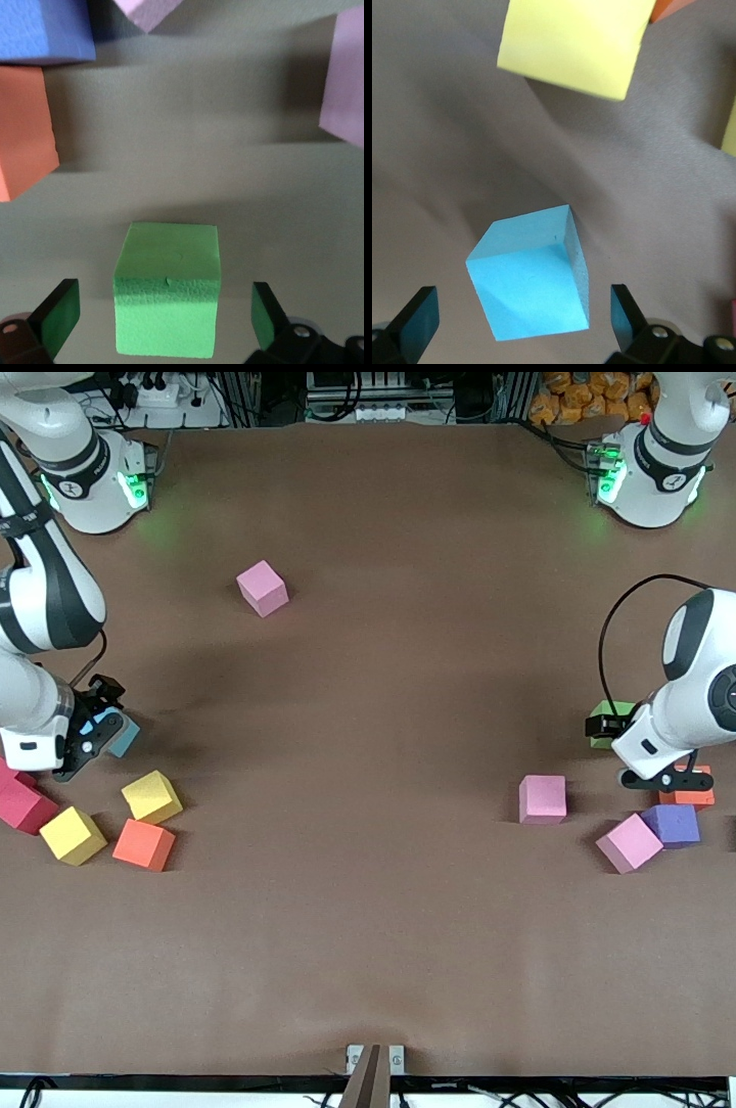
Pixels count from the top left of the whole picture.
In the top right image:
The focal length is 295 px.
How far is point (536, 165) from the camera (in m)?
0.21
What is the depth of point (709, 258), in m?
0.21
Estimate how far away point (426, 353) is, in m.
0.27
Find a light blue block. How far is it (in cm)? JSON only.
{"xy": [529, 276], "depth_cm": 16.3}
